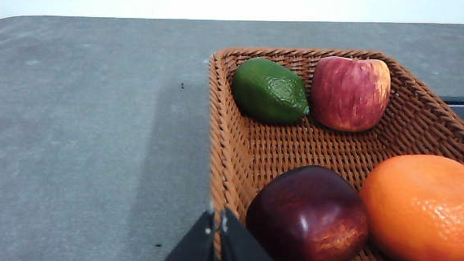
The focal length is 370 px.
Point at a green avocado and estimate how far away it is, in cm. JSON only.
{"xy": [269, 90], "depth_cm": 34.5}
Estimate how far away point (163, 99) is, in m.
0.436
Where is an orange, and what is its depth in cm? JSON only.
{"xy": [419, 208], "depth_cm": 20.4}
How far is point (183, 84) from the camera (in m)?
0.471
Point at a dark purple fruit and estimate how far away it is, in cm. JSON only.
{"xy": [309, 215], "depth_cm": 19.5}
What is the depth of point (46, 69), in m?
0.495
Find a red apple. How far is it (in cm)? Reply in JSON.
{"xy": [349, 92], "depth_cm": 32.5}
